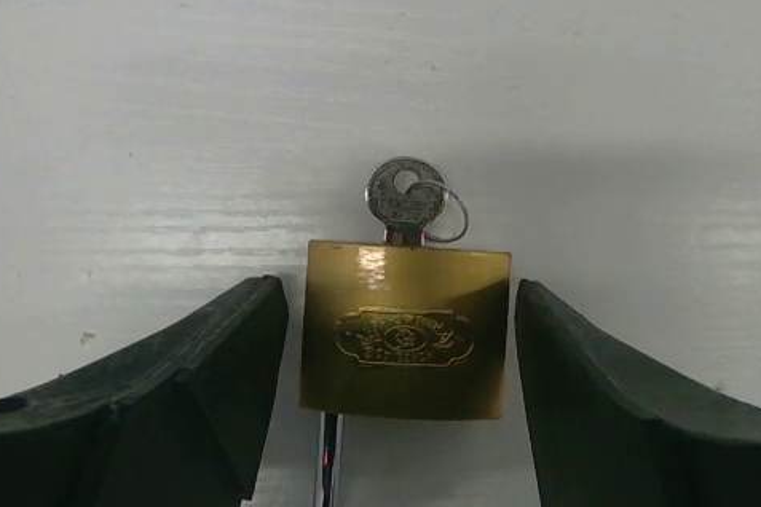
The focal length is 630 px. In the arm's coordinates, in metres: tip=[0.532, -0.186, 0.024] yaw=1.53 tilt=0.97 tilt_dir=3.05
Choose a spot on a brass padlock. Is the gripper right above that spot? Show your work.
Brass padlock: at (406, 334)
Where the gripper would land: (397, 287)
Error right in the image ≈ 0.001 m
Error up in the image ≈ -0.010 m
Image right, in the arm's axes = (cos(yaw), sin(yaw)) = (cos(1.53), sin(1.53)) = (0.041, 0.999)
Image up, in the arm's axes = (-sin(yaw), cos(yaw)) = (-0.999, 0.041)
Move = error right × image right + error up × image up = 0.001 × (0.041, 0.999) + (-0.010) × (-0.999, 0.041) = (0.010, 0.001) m
New position = tip + move = (0.532, -0.186) + (0.010, 0.001) = (0.542, -0.185) m
Length of the move = √(0.010² + 0.001²) = 0.010 m
Lined up (within 0.02 m)? 0.010 < 0.02, so yes
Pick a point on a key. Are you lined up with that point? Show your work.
Key: at (406, 195)
Where the gripper would land: (397, 287)
Error right in the image ≈ 0.001 m
Error up in the image ≈ 0.023 m
Image right, in the arm's axes = (cos(yaw), sin(yaw)) = (cos(1.53), sin(1.53)) = (0.041, 0.999)
Image up, in the arm's axes = (-sin(yaw), cos(yaw)) = (-0.999, 0.041)
Move = error right × image right + error up × image up = 0.001 × (0.041, 0.999) + 0.023 × (-0.999, 0.041) = (-0.023, 0.002) m
New position = tip + move = (0.532, -0.186) + (-0.023, 0.002) = (0.509, -0.184) m
Length of the move = √((-0.023)² + 0.002²) = 0.023 m
Lined up (within 0.02 m)? 0.023 ≥ 0.02, so no
